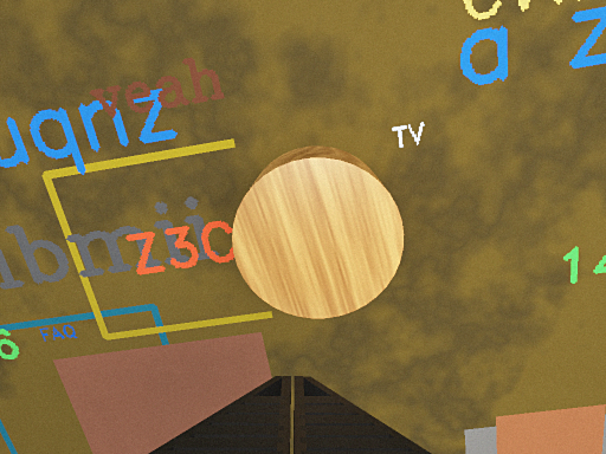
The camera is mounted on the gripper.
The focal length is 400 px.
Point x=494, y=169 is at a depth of 12.5 cm.
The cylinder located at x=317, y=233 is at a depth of 10.8 cm.
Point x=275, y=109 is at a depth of 12.1 cm.
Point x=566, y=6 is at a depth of 11.1 cm.
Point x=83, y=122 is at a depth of 12.4 cm.
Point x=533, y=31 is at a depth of 11.3 cm.
